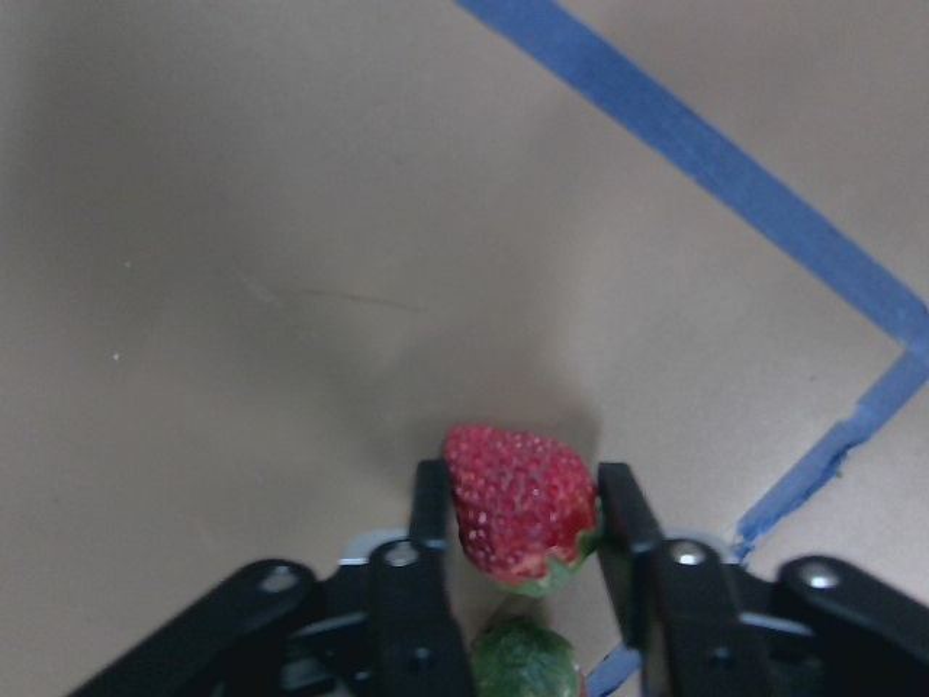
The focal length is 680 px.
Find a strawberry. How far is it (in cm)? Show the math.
Position in the image: (524, 487)
Edges: (512, 431), (542, 594)
Span in the image = sqrt((542 - 512)^2 + (594 - 431)^2) = 166 px
True span: about 3.4 cm
Distance = focal length * true span / span in the image = 680 * 3.4 / 166 = 13.9 cm
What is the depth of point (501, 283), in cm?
14.1
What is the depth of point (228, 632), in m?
0.10
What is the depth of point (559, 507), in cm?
13.4
